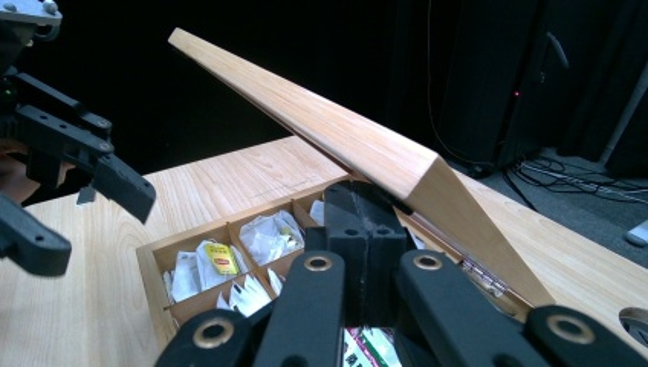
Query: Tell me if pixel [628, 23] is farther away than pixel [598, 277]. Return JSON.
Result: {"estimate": true}
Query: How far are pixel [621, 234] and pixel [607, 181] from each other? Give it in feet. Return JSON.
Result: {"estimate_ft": 1.6}
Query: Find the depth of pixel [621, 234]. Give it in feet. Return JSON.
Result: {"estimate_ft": 4.6}
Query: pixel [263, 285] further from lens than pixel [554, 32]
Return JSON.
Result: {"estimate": false}
